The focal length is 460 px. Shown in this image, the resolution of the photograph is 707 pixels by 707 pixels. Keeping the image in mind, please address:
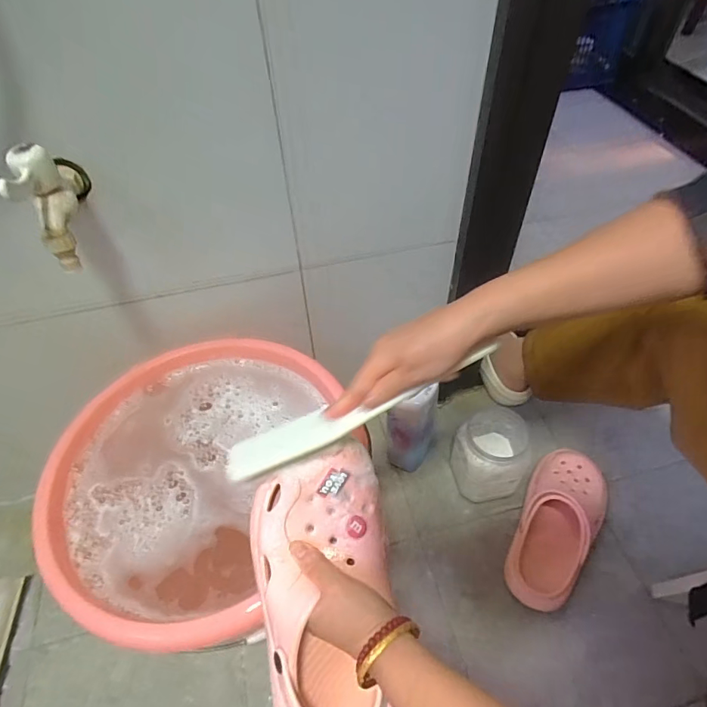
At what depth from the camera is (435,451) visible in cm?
84.9

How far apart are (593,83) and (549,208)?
0.99 metres

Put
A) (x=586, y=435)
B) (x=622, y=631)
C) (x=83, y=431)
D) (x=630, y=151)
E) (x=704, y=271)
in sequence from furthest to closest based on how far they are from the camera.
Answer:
(x=630, y=151)
(x=586, y=435)
(x=622, y=631)
(x=83, y=431)
(x=704, y=271)

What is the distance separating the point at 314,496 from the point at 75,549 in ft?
0.90

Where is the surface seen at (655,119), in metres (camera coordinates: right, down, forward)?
(1.069, -0.825, 1.642)

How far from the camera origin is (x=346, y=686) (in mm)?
387

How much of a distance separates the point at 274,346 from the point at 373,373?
250 millimetres

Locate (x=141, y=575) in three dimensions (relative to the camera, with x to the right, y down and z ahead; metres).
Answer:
(-0.211, 0.223, 0.457)

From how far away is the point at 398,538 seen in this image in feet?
2.46

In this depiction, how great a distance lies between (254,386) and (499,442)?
459 millimetres

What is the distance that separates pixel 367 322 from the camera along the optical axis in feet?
2.27

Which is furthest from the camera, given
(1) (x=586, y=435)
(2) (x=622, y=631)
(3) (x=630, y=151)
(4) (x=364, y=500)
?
(3) (x=630, y=151)

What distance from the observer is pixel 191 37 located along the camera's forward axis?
452 mm

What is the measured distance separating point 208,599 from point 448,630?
394mm

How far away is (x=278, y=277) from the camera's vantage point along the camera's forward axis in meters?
0.60

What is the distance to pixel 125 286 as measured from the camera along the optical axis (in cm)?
55.6

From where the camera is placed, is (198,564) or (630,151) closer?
(198,564)

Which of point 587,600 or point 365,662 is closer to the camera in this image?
point 365,662

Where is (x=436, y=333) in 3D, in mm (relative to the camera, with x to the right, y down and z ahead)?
(65, -15, 358)

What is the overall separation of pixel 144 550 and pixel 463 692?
344 millimetres

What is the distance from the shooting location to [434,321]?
1.193 ft

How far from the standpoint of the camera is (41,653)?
676 mm

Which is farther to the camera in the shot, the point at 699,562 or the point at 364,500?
the point at 699,562
